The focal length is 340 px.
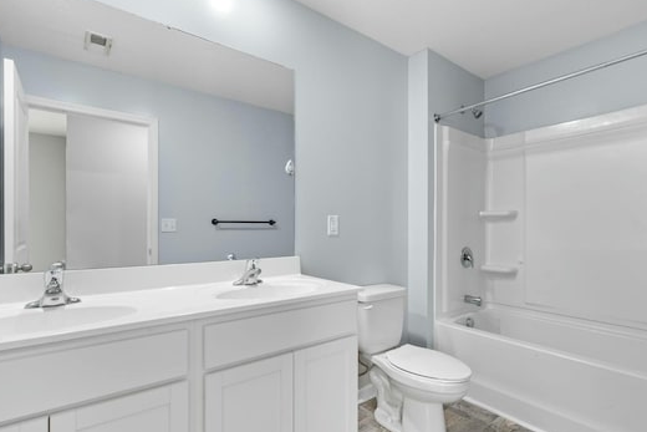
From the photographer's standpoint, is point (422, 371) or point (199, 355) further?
point (422, 371)

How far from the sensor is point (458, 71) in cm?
261

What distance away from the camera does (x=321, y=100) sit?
1.99 meters

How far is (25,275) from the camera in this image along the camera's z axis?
1.21 m

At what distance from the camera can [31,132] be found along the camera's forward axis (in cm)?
128

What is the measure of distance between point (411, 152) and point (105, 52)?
5.93 ft

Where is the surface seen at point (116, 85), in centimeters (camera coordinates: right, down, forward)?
(-82, -52, 142)

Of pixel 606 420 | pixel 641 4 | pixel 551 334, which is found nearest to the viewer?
pixel 606 420

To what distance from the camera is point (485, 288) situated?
2.69 m

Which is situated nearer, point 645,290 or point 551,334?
point 645,290

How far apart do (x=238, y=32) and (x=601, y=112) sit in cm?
236

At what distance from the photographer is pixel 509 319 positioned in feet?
8.22

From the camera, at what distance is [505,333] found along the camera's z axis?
8.21 ft

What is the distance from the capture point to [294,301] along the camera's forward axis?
1.24 metres

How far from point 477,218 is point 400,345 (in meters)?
1.19

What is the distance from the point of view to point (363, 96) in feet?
7.14

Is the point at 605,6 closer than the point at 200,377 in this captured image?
No

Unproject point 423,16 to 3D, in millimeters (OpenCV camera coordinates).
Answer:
(601, -1179, 2028)

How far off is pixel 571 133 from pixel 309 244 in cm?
196

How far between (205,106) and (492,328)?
2.50 m

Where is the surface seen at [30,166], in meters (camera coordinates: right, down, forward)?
(-1.03, -0.17, 1.27)

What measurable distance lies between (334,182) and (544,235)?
1.63 meters

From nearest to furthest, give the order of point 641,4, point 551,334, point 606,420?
1. point 606,420
2. point 641,4
3. point 551,334
